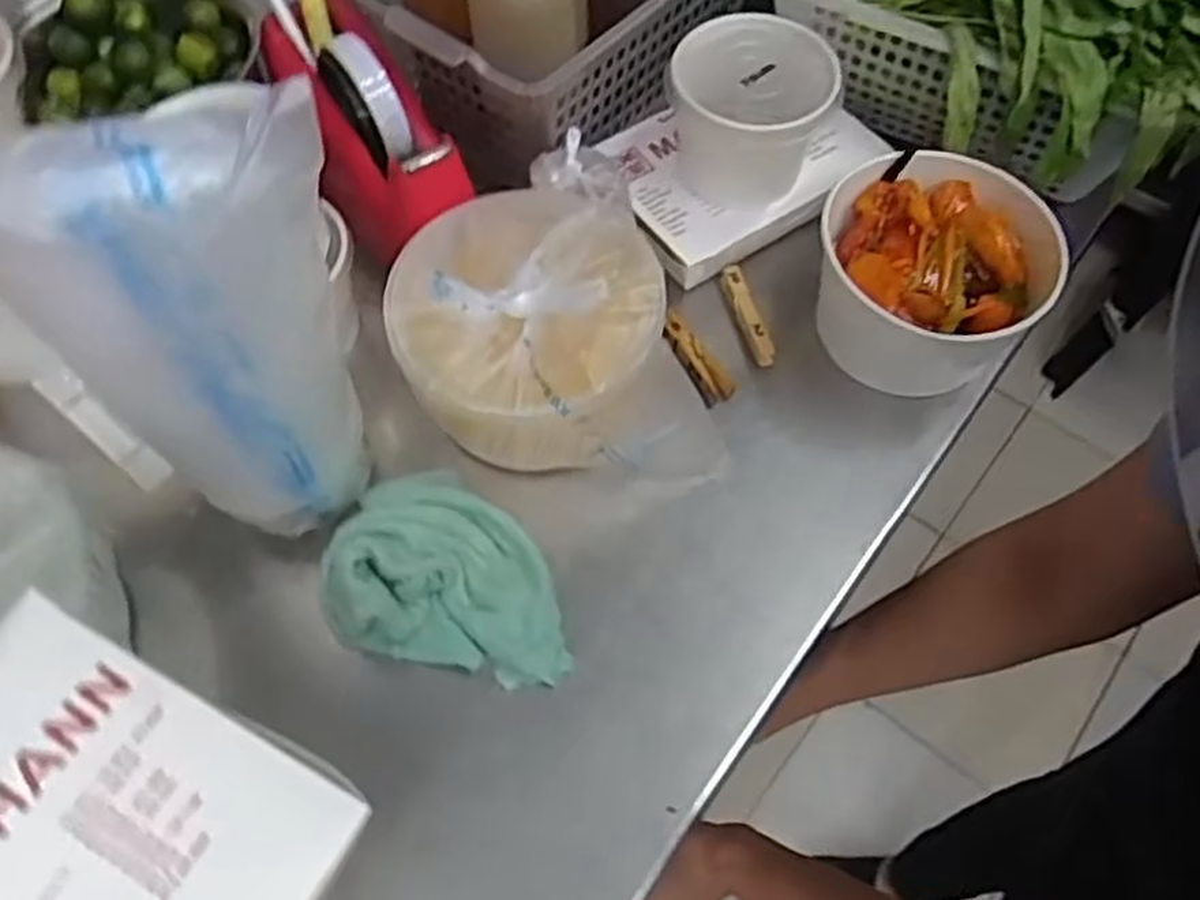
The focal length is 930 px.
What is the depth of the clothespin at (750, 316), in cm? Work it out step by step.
Endpoints: (725, 267), (770, 367)
Real span ≈ 6.9 cm
Span in pixels = √((770 − 725)² + (367 − 267)²) = 110 px
Distance = focal length × real span / span in pixels = 930 × 6.9 / 110 = 58.3 cm
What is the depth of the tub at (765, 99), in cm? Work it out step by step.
Endpoints: (754, 12), (754, 208)
Real span ≈ 12.1 cm
Span in pixels = 208 − 12 = 196 px
Distance = focal length × real span / span in pixels = 930 × 12.1 / 196 = 57.4 cm
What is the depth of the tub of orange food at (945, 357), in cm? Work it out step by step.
Endpoints: (819, 273), (1068, 273)
Real span ≈ 15.0 cm
Span in pixels = 1068 − 819 = 249 px
Distance = focal length × real span / span in pixels = 930 × 15.0 / 249 = 56.0 cm
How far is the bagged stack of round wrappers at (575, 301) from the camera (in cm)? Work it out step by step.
Endpoints: (570, 129), (721, 460)
Real span ≈ 21.0 cm
Span in pixels = √((721 − 570)² + (460 − 129)²) = 364 px
Distance = focal length × real span / span in pixels = 930 × 21.0 / 364 = 53.7 cm
